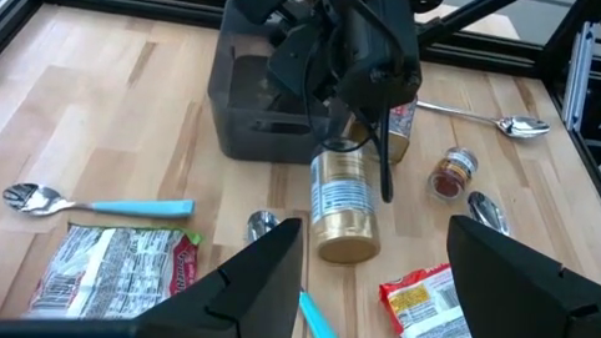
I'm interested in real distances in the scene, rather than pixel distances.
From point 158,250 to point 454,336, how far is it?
24.5 cm

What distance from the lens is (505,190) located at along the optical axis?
0.46 m

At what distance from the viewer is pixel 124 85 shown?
0.48 meters

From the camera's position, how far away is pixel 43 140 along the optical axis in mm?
423

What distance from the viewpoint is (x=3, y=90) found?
1.498 feet

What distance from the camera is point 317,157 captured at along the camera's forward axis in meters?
0.39

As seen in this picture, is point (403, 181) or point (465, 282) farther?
point (403, 181)

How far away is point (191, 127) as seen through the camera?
45.6cm

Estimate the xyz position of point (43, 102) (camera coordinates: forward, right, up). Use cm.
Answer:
(45.2, -27.1, 7.0)

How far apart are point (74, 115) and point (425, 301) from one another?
0.40m

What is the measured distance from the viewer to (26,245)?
1.170 feet

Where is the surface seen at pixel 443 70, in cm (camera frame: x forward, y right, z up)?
(58.9, 21.6, 14.9)

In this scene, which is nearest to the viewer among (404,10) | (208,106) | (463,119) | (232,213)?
(404,10)

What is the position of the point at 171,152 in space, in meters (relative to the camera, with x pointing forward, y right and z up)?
(0.433, -0.132, 0.017)

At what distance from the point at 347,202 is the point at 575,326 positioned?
0.30 meters

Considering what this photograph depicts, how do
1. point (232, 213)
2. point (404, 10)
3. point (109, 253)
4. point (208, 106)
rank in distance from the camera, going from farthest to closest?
1. point (208, 106)
2. point (232, 213)
3. point (109, 253)
4. point (404, 10)

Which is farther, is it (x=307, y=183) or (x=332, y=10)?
(x=307, y=183)

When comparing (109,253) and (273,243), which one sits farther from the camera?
(109,253)

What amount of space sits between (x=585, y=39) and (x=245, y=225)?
0.53m

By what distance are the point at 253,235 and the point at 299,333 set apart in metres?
0.09

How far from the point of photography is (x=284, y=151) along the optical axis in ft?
1.38

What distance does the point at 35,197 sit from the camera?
0.37m

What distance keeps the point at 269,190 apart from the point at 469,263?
13.24 inches
